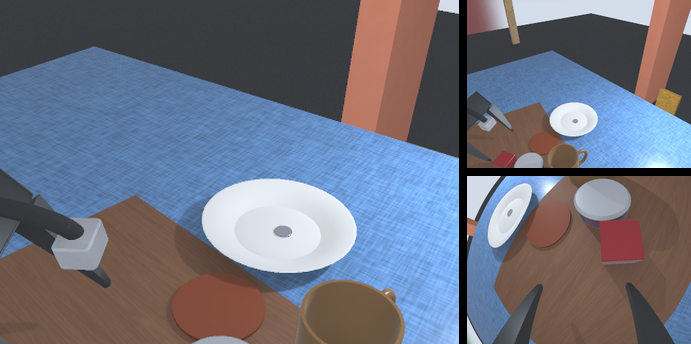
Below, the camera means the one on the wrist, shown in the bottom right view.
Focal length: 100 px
What's the depth of the can seen at 602,201 in this frame? Roughly is fine.
12 centimeters
Depth to the coaster seen at 548,224, please. Roughly is fine.
17 centimeters
Let me know the depth of the plate seen at 505,221. Roughly is fine.
22 centimeters
Say the depth of the cube seen at 621,242. Roughly is fine.
10 centimeters
Report the point-to-point distance between the can seen at 602,201 and the coin seen at 509,212. Roughly is fine.
25 centimeters
